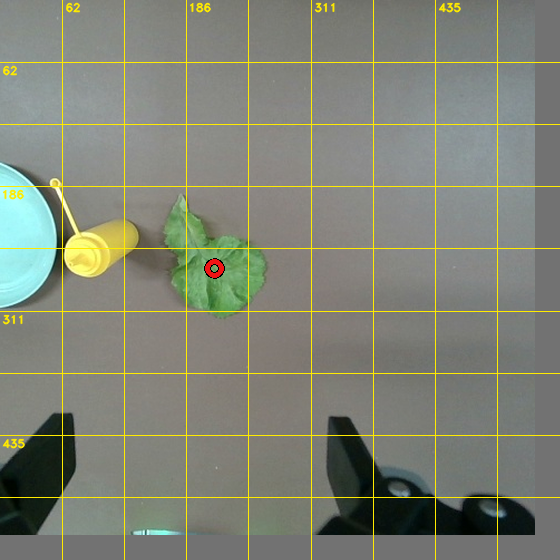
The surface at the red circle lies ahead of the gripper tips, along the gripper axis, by 0.414 metres.
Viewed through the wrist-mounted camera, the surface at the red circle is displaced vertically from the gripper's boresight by 0.014 metres up.
